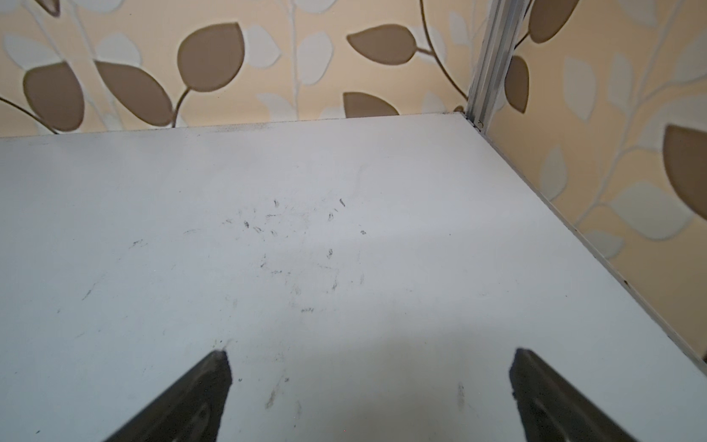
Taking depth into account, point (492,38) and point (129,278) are 21.2 inches apart.
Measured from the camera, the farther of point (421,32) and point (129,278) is point (421,32).
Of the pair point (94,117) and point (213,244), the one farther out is point (94,117).
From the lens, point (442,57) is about 17.7 inches away.
